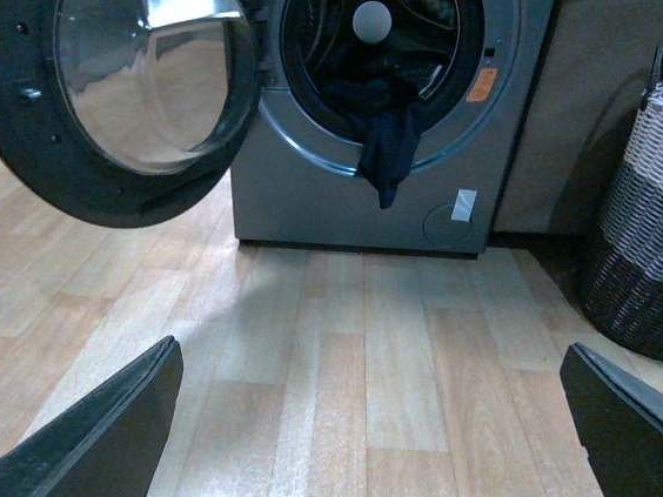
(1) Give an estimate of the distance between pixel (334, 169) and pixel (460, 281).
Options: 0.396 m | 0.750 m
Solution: 0.396 m
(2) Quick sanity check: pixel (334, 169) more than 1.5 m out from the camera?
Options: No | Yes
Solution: No
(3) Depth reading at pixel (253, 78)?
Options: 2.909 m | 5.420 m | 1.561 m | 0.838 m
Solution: 0.838 m
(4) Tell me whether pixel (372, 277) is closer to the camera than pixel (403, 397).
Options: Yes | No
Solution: No
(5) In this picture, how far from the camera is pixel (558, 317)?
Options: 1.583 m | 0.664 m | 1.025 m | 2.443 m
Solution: 1.025 m
